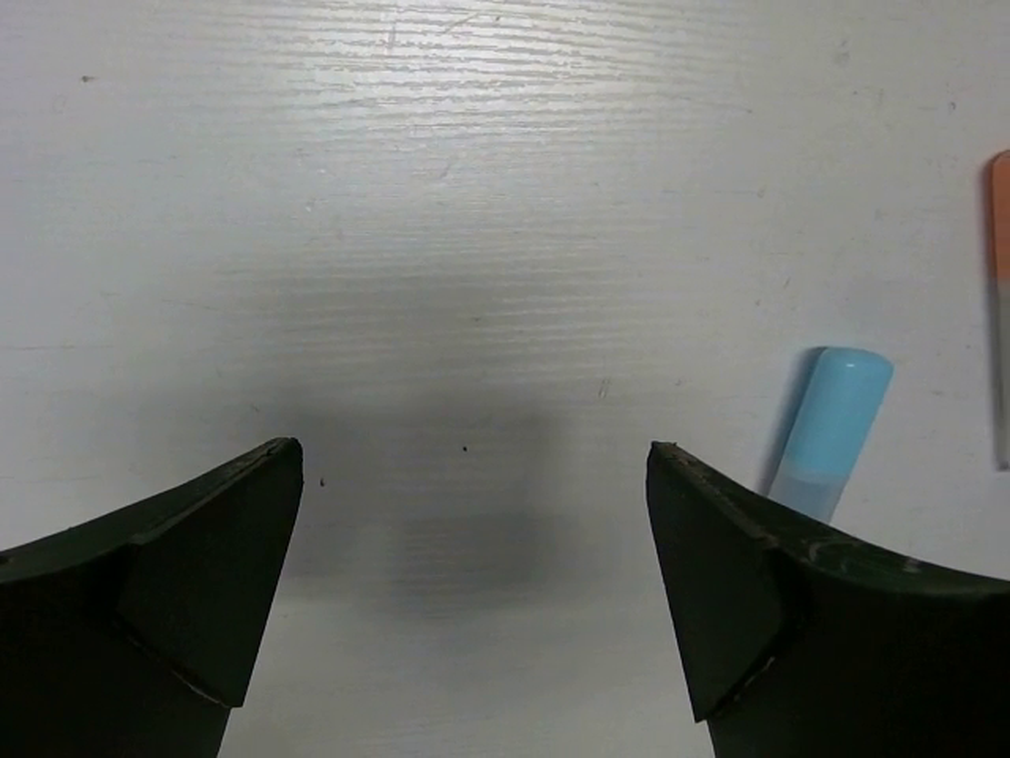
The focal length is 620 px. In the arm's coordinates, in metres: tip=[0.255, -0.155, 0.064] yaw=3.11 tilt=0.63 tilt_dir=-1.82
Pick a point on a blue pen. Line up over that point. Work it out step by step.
Blue pen: at (834, 430)
Where the gripper would land: (453, 394)
Offset right in the image ≈ 0.122 m
Offset up in the image ≈ -0.012 m
Image right, in the arm's axes = (cos(yaw), sin(yaw)) = (cos(3.11), sin(3.11)) = (-1.000, 0.032)
Image up, in the arm's axes = (-sin(yaw), cos(yaw)) = (-0.032, -1.000)
Move = offset right · image right + offset up · image up = 0.122 · (-1.000, 0.032) + (-0.012) · (-0.032, -1.000) = (-0.122, 0.016) m
New position = tip + move = (0.255, -0.155) + (-0.122, 0.016) = (0.133, -0.139) m
Distance to move = √((-0.122)² + 0.016²) = 0.123 m
Lined up already (within 0.02 m)? 0.123 ≥ 0.02, so no
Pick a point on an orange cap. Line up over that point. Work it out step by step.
Orange cap: at (999, 221)
Where the gripper would land: (453, 394)
Offset right in the image ≈ 0.177 m
Offset up in the image ≈ 0.054 m
Image right, in the arm's axes = (cos(yaw), sin(yaw)) = (cos(3.11), sin(3.11)) = (-1.000, 0.032)
Image up, in the arm's axes = (-sin(yaw), cos(yaw)) = (-0.032, -1.000)
Move = offset right · image right + offset up · image up = 0.177 · (-1.000, 0.032) + 0.054 · (-0.032, -1.000) = (-0.179, -0.048) m
New position = tip + move = (0.255, -0.155) + (-0.179, -0.048) = (0.076, -0.203) m
Distance to move = √((-0.179)² + (-0.048)²) = 0.185 m
Lined up already (within 0.02 m)? 0.185 ≥ 0.02, so no
